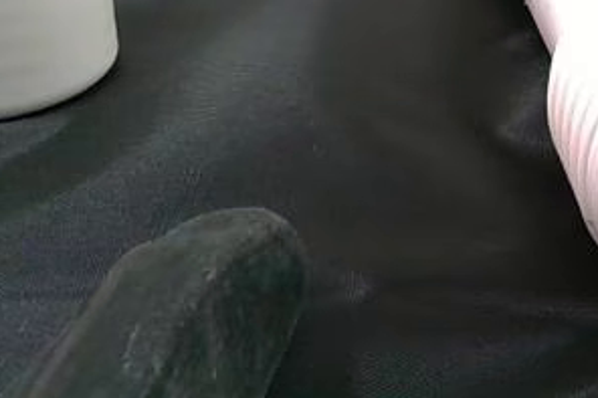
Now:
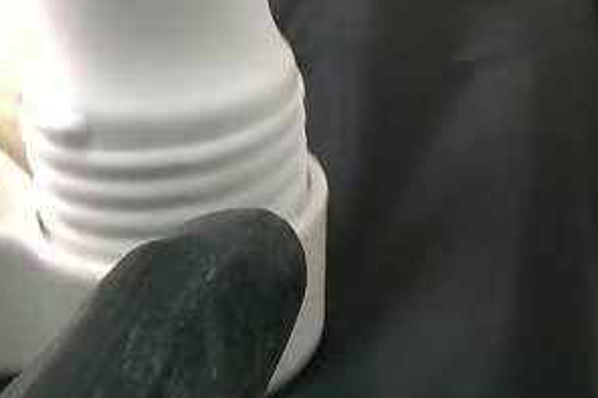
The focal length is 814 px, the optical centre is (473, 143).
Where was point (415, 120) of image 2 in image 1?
out of view
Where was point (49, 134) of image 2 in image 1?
out of view
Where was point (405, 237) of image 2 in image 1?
[209, 3]
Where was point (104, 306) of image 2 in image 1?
on the gripper
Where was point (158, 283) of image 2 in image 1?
on the gripper
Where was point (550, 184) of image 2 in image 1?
out of view
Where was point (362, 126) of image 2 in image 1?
out of view
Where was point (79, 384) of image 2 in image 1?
on the gripper
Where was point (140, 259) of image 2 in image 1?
on the gripper
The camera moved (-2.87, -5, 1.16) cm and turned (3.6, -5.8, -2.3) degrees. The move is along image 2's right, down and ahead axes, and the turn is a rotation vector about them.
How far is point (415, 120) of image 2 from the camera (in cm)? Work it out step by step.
Same point in image 1: out of view, so can't triangulate
Depth by eye ≈ 27.2 cm
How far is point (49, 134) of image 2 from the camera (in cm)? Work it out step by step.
Same point in image 1: out of view, so can't triangulate
Depth by eye ≈ 12.9 cm
